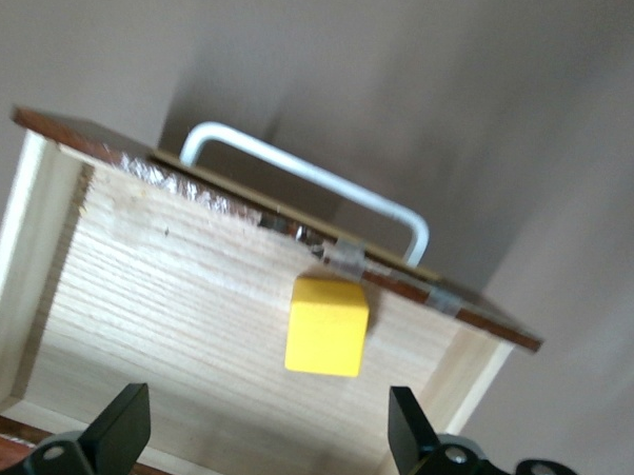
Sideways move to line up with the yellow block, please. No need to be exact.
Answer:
30 mm to the right
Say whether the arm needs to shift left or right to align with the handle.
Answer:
Left
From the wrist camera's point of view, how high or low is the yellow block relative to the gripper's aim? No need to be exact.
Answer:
10 mm up
